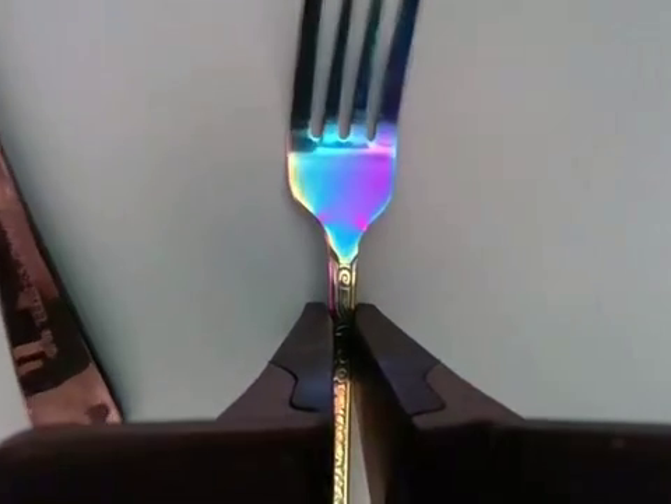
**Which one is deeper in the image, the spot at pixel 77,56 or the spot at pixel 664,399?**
the spot at pixel 664,399

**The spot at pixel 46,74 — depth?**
8.4 cm

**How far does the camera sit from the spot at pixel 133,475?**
3.7 cm

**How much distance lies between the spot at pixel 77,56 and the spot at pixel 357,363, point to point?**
8.0 cm

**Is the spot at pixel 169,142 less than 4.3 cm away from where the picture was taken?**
no

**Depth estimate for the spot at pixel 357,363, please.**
9.1 cm

